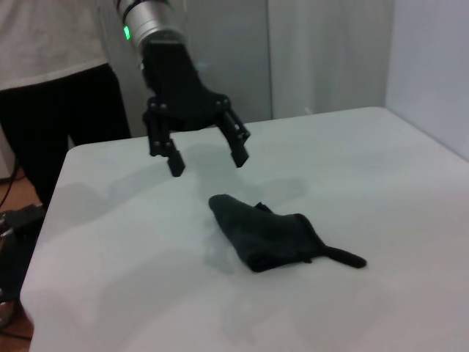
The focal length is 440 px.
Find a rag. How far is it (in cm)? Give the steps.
Pixel: (274, 235)
Edge pixels: (219, 226), (363, 267)
Size in pixels = √((363 − 219)² + (267 − 226)²) = 150 px
True size ≈ 16.3 cm
Distance = focal length × true size ÷ size in pixels = 440 × 16.3 ÷ 150 = 47.8 cm
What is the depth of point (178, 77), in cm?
42.3
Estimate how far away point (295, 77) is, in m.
1.50
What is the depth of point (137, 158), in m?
0.70
